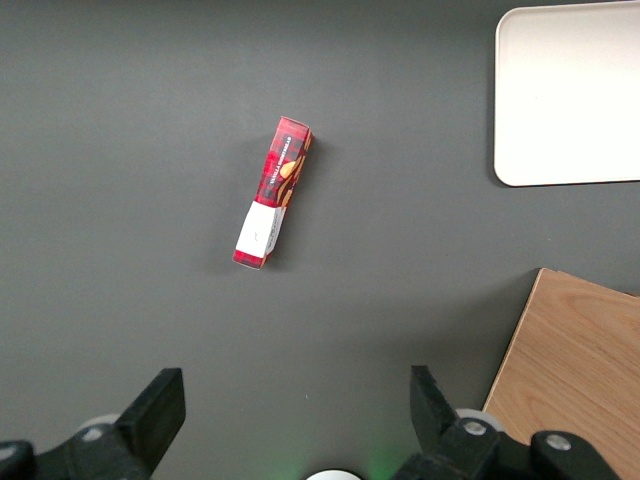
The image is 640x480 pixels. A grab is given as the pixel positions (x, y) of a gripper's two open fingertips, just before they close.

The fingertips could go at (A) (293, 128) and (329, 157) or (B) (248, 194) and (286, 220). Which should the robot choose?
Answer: B

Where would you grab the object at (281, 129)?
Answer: [[253, 188], [289, 201]]

